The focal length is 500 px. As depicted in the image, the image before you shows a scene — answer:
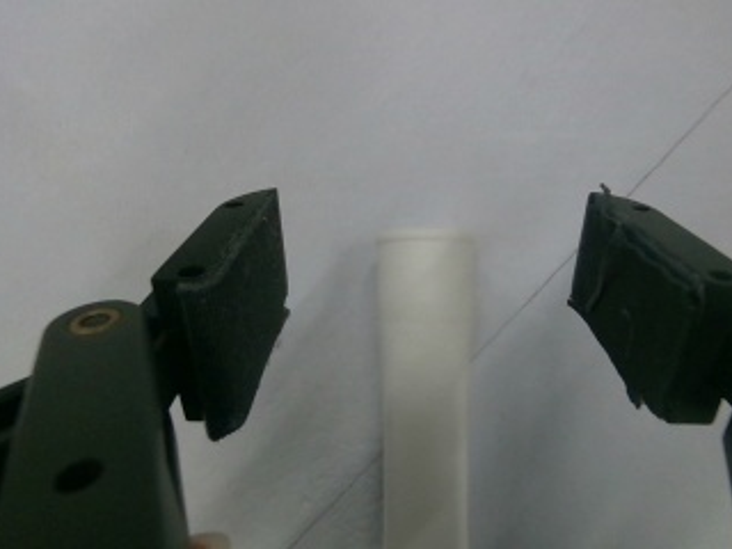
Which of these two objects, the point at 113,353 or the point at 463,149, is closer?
the point at 113,353

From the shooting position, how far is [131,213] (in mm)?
148

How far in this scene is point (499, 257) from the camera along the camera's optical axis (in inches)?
5.31

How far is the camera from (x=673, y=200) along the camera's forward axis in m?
0.13

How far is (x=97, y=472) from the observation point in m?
0.06

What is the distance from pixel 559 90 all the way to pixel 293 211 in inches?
3.25

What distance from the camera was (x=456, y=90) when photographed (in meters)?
0.14

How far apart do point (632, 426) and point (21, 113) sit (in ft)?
0.65

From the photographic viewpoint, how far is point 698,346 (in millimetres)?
73

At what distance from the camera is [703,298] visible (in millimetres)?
70

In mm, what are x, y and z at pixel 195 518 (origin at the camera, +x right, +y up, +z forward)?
(-47, -67, 139)

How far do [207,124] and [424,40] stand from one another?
0.07 metres

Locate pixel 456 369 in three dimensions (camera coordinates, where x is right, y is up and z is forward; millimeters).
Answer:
(21, -22, 114)

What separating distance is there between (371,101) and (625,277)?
8.7 cm

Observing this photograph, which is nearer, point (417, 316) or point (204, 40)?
point (417, 316)

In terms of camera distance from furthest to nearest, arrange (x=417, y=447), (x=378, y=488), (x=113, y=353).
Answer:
(x=378, y=488) → (x=417, y=447) → (x=113, y=353)

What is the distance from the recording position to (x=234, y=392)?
8.6cm
